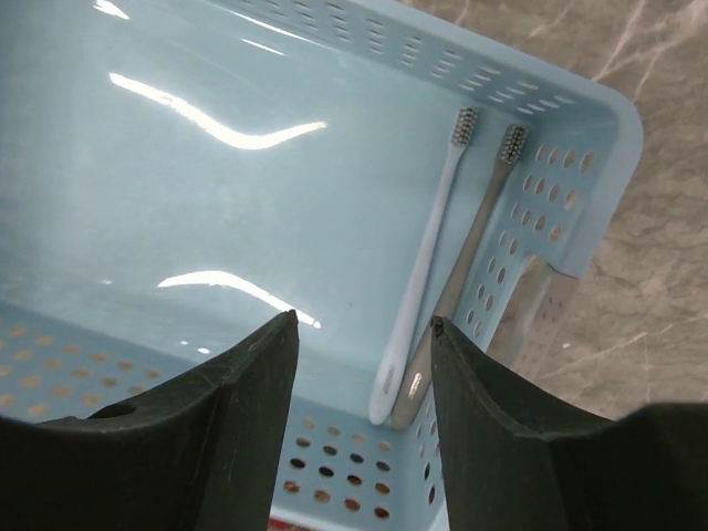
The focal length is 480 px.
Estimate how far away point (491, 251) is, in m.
0.247
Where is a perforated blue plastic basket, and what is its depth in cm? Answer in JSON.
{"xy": [174, 152], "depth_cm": 24.7}
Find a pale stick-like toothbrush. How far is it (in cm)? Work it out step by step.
Location: (389, 373)
Edges: (375, 422), (469, 108)
Apparent span = sqrt((469 - 375)**2 + (422 - 108)**2) = 328 px
Physical span ~ 18.4 cm
Depth = focal length * physical span / apparent span = 480 * 18.4 / 328 = 26.9 cm
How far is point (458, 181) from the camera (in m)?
0.251
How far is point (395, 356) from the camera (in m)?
0.276
